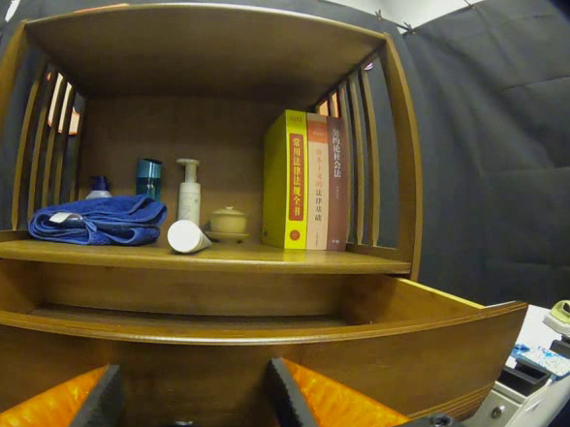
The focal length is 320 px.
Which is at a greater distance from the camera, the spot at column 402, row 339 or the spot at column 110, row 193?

the spot at column 110, row 193

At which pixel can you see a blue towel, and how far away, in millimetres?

column 98, row 221, 386 millimeters

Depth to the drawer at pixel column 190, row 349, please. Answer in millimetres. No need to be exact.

137 millimeters

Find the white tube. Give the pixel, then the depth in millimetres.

column 187, row 236, 358 millimeters

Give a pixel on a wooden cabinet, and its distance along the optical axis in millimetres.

column 200, row 58, 527 millimeters

